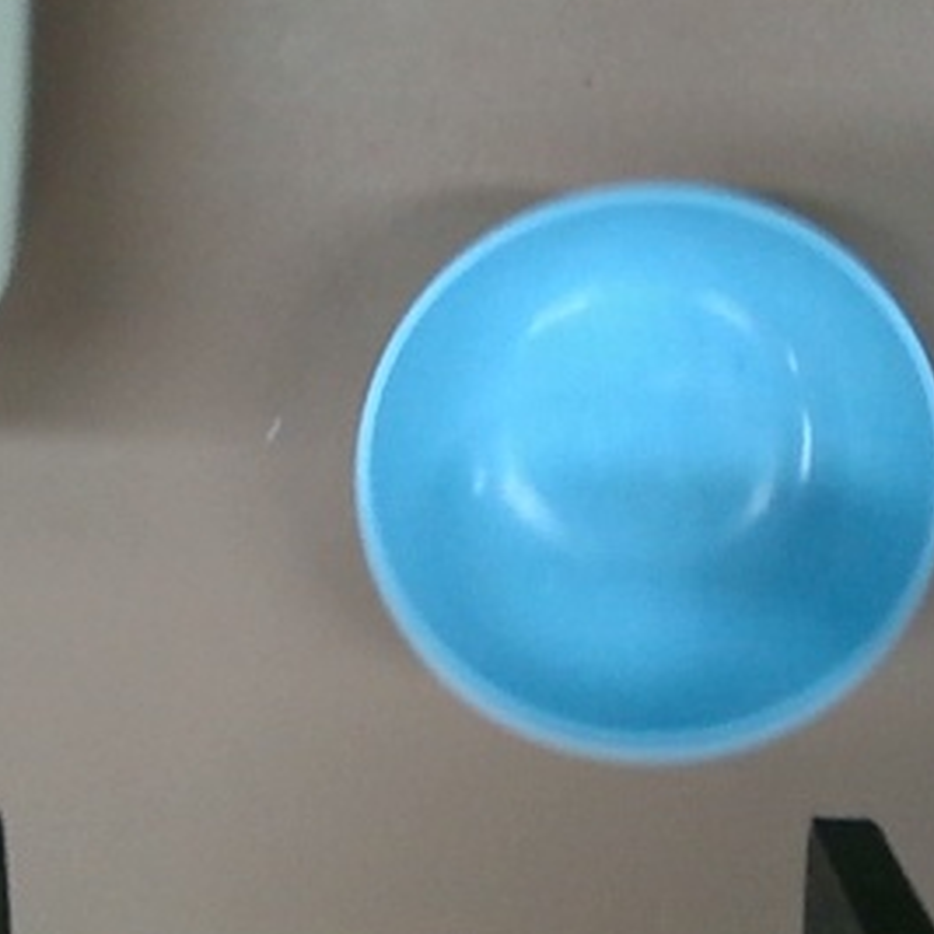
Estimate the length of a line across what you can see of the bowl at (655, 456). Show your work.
Real size ≈ 13.7 cm
Edge pixels: (654, 183), (654, 760)
Size in the image = 760 − 183 = 577 px
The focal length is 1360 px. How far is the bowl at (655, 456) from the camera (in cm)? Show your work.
Depth = focal length × real size / size in the image = 1360 × 13.7 / 577 = 32.3 cm
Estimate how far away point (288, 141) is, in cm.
35.1
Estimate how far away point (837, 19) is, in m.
0.338
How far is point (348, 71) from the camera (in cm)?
34.7
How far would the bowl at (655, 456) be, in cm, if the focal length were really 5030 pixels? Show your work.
Depth = focal length × real size / size in the image = 5030 × 13.7 / 577 = 119.4 cm
